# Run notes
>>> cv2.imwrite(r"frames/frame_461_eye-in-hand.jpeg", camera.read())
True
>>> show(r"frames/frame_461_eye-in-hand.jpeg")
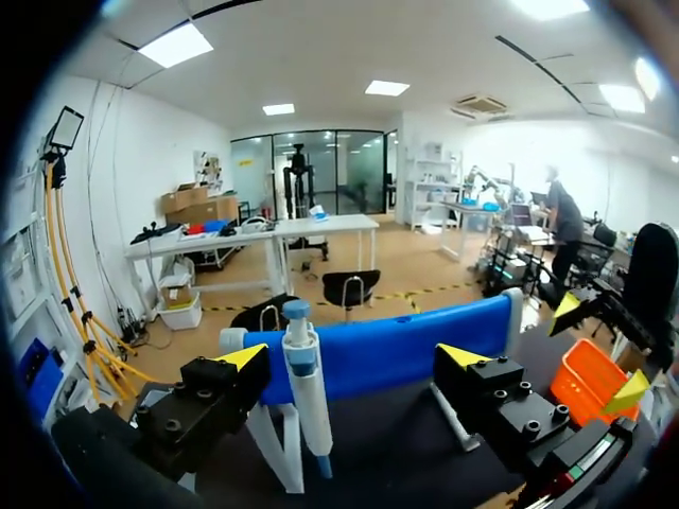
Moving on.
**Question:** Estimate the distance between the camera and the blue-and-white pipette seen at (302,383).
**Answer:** 0.4 feet

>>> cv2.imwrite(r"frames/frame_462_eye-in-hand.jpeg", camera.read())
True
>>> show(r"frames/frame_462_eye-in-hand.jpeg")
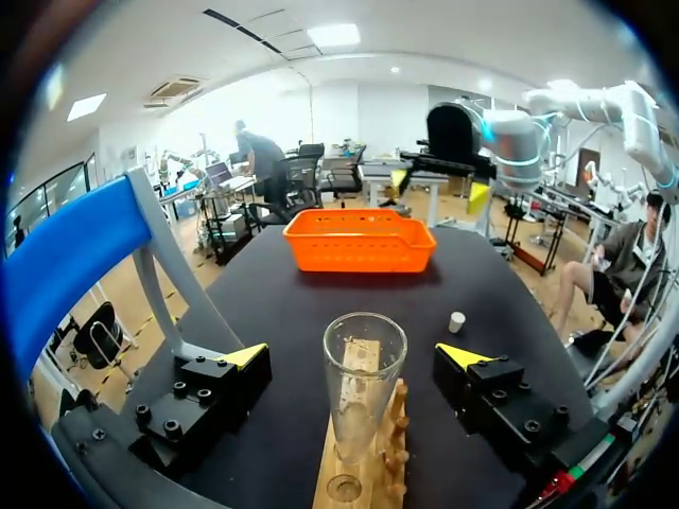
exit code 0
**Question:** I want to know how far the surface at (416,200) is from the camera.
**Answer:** 11.9 feet

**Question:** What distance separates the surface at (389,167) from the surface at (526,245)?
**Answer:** 6.7 feet

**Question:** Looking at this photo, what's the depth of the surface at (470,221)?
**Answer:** 9.4 feet

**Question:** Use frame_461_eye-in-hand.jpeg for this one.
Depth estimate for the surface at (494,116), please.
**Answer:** 9.9 feet

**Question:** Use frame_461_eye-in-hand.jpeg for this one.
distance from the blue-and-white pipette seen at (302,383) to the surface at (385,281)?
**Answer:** 7.8 feet

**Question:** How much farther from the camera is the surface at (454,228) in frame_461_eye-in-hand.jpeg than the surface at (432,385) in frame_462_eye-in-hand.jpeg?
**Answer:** 13.9 feet

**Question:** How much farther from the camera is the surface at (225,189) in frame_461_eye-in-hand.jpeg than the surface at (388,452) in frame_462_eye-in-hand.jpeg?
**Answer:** 14.4 feet

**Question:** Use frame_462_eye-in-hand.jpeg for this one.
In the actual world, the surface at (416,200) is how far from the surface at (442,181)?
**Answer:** 7.0 feet

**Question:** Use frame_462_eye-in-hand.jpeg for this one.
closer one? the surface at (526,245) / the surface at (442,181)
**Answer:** the surface at (442,181)

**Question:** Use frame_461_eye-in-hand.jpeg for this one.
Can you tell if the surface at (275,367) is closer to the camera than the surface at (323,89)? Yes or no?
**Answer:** yes

